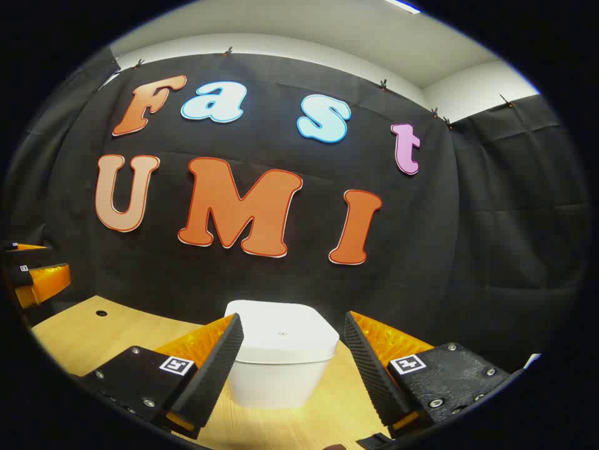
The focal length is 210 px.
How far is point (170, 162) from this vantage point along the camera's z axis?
0.526 meters

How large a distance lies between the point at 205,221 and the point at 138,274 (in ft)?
1.239

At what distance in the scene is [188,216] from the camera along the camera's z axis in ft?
1.892

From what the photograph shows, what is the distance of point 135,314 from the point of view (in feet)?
1.693

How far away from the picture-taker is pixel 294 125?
627 millimetres

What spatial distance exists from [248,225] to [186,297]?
393mm

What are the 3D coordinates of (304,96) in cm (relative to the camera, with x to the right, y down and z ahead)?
(2.4, -56.2, 62.2)

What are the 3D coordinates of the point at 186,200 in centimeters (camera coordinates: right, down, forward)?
(-36.3, -9.3, 56.6)

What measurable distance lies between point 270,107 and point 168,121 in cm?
37.0

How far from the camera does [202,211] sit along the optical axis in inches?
23.11

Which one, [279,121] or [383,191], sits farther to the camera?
[383,191]

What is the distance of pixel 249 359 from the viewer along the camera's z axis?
0.748ft

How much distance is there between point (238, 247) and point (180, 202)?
260mm

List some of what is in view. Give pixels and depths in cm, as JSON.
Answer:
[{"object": "white bin", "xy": [281, 359], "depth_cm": 24.0}]

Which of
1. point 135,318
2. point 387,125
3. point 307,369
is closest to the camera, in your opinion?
point 307,369

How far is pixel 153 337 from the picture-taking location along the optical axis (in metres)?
0.425

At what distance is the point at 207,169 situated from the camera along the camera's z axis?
565 mm

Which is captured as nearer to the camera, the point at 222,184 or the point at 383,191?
the point at 222,184
